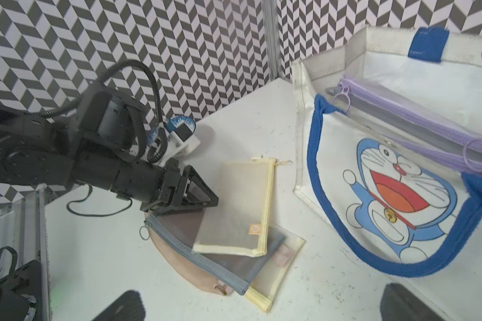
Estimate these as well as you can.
1. How far is the fingertip position from the pink pouch @ (x=180, y=267) in centimetres? Digits only.
33.8
2. On which side, left or right, of the fingers is the grey-zipped pouch @ (x=232, y=267)?
left
3. Need depth of the grey-zipped pouch @ (x=232, y=267) from the camera. Measure in centimetres. Digits only.
38.1
